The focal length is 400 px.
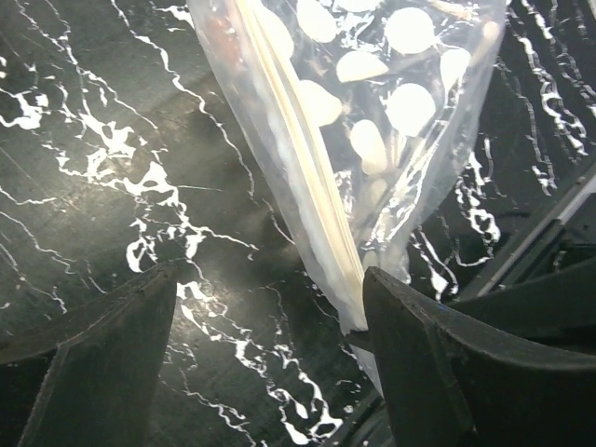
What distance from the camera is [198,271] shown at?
0.917 feet

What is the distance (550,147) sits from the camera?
43.0 centimetres

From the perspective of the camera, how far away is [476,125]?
0.387 meters

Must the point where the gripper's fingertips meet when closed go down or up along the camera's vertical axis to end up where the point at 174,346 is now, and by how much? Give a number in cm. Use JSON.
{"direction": "down", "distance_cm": 6.6}

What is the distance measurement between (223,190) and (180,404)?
0.503ft

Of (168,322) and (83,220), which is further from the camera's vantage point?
(83,220)

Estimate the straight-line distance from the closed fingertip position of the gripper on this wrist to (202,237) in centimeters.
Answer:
14.4

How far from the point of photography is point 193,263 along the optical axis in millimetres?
278

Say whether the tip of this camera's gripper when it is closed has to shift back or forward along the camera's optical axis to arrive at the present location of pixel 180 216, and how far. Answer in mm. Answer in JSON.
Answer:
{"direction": "forward", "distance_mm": 126}

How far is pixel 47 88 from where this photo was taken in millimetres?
242

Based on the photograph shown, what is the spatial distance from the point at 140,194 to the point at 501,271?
1.110 feet

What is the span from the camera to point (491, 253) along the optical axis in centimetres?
39.5

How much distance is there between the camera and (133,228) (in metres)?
0.262

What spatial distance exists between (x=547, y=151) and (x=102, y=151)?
0.422m

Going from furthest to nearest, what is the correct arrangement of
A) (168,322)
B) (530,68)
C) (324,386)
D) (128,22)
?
(530,68), (324,386), (128,22), (168,322)

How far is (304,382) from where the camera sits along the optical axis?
0.313 meters

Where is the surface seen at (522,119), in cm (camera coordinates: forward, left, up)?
(41.4, -22.4, 10.4)

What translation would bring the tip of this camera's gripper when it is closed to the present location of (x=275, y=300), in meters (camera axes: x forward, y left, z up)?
(0.154, 0.006, -0.039)

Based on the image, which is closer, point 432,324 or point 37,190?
point 432,324

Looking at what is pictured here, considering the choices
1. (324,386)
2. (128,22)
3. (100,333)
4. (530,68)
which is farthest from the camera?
(530,68)

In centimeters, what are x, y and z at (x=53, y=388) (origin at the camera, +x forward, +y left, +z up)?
(6.6, 4.2, -2.8)

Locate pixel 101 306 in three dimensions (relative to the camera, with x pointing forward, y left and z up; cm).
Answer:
(9.9, 5.0, -2.1)

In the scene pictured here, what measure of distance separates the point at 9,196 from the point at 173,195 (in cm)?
9.8

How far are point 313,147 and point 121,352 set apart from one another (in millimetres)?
94

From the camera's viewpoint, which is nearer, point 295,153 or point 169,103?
point 295,153

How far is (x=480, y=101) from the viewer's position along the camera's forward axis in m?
0.389

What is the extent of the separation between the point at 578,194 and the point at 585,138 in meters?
0.062
